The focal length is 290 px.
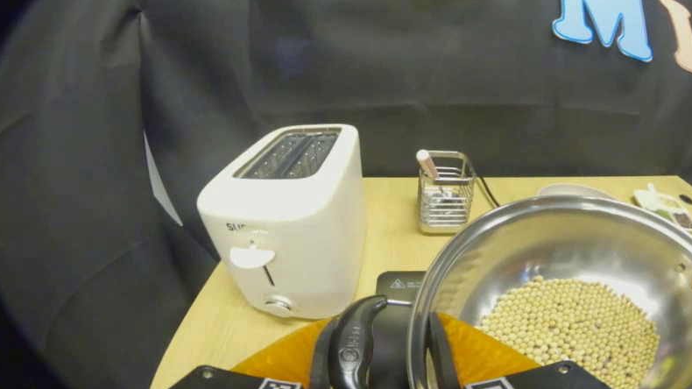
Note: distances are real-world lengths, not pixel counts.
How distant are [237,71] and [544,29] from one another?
668 mm

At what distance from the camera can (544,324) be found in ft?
0.526

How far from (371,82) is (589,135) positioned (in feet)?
1.863

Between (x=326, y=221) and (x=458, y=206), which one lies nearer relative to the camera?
(x=326, y=221)

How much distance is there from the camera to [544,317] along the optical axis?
166 millimetres

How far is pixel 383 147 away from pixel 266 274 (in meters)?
0.425

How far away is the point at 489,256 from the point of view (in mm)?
195

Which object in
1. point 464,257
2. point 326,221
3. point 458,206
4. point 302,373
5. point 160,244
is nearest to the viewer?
point 302,373

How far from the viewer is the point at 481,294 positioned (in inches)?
7.57

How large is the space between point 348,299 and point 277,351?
19.7 centimetres

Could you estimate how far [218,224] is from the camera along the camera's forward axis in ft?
0.725

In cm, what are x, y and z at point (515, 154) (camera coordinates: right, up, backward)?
(39.2, 10.3, -55.9)

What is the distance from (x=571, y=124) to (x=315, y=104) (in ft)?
1.973

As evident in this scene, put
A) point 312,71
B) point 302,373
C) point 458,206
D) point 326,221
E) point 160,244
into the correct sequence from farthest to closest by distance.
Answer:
point 160,244, point 312,71, point 458,206, point 326,221, point 302,373

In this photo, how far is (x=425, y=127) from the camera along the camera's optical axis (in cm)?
55.1

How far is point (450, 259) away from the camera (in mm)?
172

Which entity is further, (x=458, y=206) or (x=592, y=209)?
(x=458, y=206)

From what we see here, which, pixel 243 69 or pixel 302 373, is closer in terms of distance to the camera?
pixel 302 373

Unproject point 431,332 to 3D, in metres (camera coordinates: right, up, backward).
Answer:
(0.037, -0.075, -0.113)

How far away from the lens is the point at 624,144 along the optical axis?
47.4 centimetres

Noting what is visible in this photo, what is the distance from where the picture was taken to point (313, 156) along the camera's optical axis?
31.8cm

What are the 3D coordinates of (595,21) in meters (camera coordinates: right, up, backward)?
(0.554, 0.455, -0.319)

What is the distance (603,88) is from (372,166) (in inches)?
24.87
